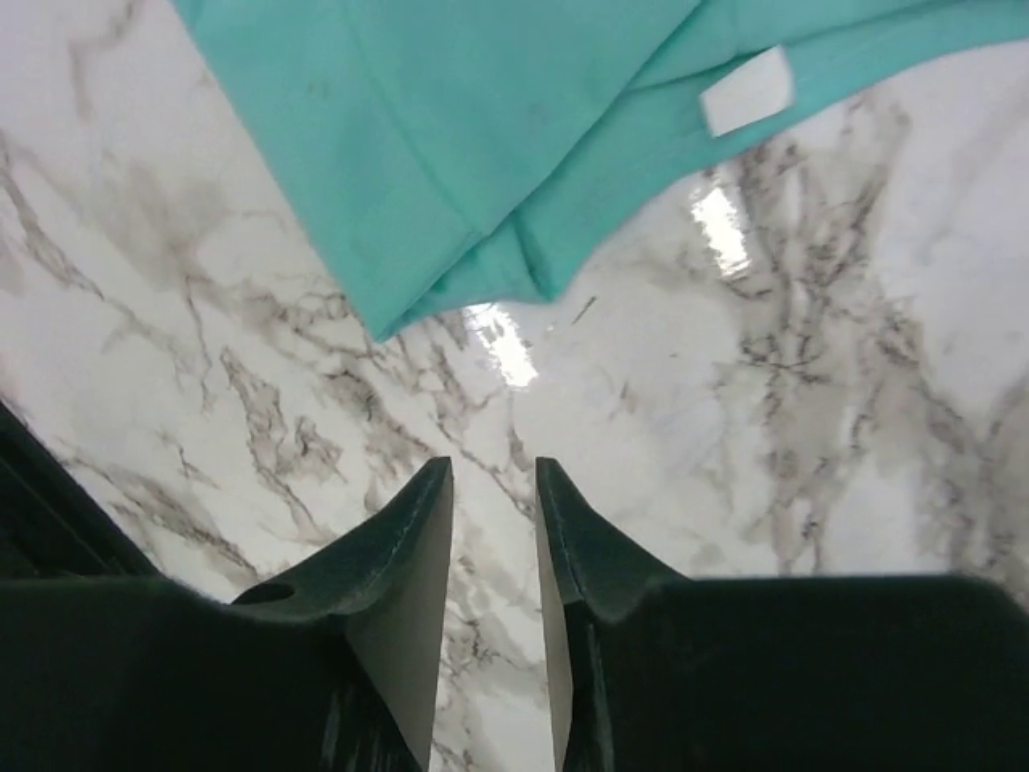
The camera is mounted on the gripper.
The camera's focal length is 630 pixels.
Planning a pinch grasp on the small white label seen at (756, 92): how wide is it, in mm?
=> 16 mm
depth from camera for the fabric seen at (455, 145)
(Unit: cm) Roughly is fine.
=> 19 cm
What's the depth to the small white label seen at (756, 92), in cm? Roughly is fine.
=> 19 cm
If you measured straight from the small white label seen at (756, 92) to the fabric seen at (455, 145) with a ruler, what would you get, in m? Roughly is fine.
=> 0.09 m
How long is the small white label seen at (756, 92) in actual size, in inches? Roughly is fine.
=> 1 in
